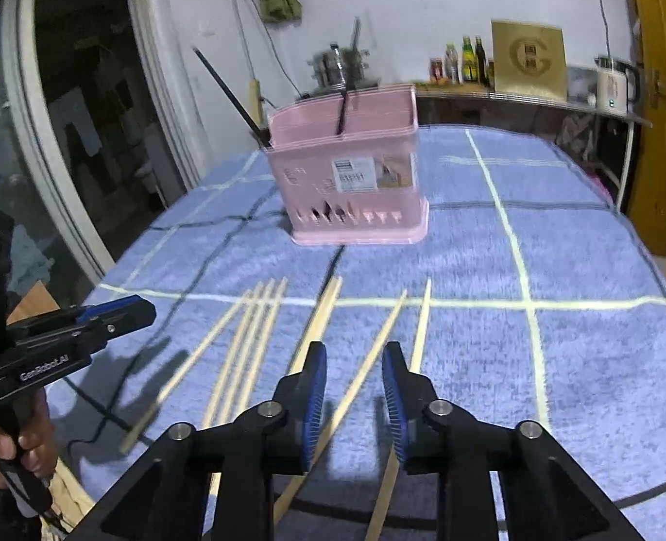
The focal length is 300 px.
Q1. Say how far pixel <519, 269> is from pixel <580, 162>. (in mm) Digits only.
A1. 1460

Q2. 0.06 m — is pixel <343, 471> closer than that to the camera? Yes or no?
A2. no

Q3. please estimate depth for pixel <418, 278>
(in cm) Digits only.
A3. 24.0

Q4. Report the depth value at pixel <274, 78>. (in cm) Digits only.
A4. 138.7

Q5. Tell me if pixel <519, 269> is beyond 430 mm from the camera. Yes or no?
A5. no

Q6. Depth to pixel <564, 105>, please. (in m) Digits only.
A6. 0.737

